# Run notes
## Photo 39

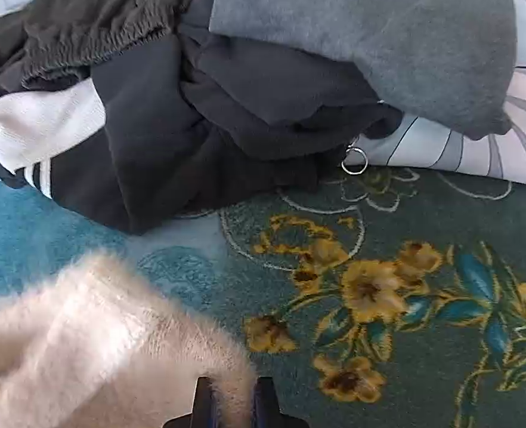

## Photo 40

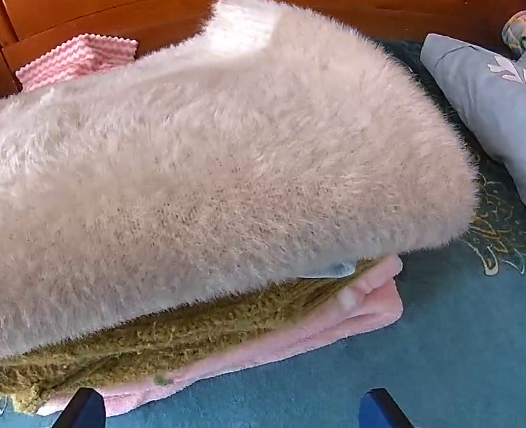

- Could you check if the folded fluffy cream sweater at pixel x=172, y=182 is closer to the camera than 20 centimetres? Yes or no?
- yes
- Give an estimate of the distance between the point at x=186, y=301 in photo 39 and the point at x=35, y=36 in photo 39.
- about 34.8 centimetres
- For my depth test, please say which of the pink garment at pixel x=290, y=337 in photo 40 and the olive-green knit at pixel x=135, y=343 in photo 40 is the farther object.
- the pink garment
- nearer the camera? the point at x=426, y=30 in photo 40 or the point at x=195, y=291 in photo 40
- the point at x=195, y=291 in photo 40
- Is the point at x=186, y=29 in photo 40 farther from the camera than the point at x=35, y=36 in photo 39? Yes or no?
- yes
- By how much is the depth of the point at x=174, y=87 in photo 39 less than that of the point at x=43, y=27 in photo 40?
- 22.5 centimetres
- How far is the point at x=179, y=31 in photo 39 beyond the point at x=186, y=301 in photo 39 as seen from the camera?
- about 6.4 centimetres
